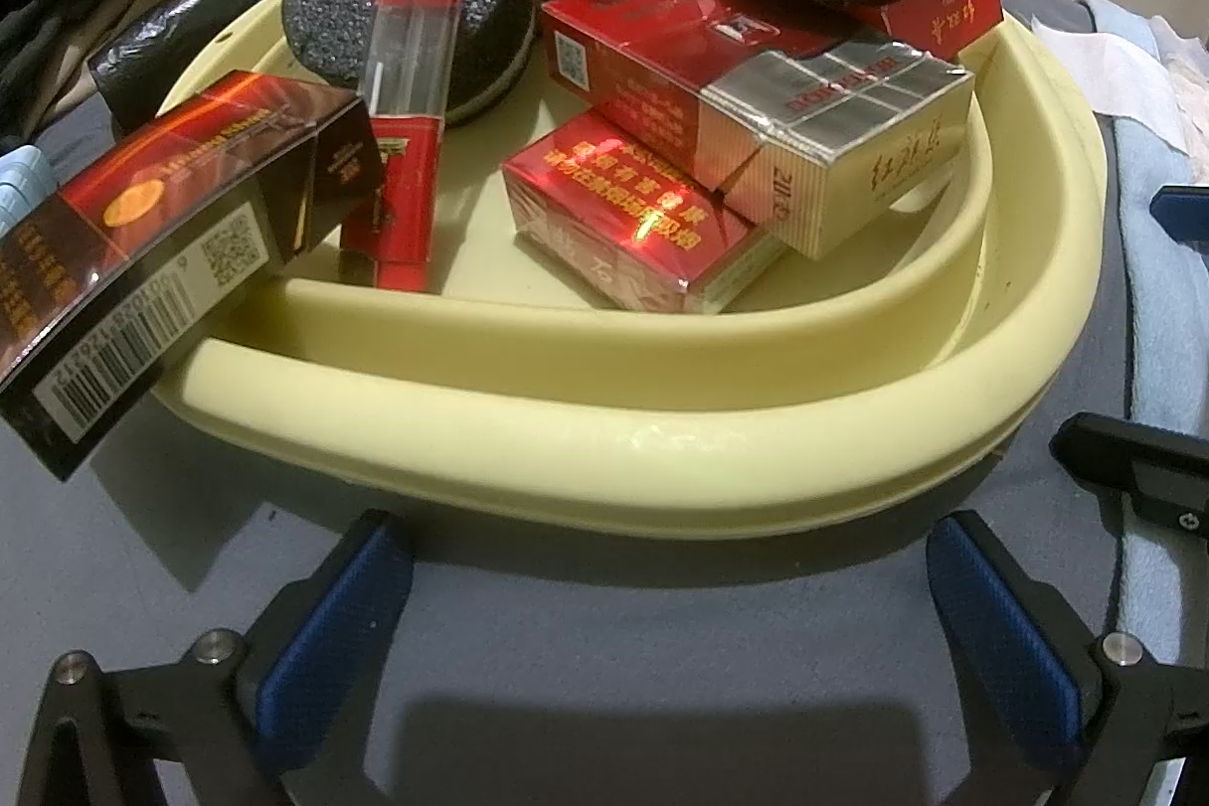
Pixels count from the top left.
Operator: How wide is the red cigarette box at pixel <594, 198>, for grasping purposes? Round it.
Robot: 3 centimetres
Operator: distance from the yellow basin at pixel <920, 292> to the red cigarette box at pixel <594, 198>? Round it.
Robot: 7 centimetres
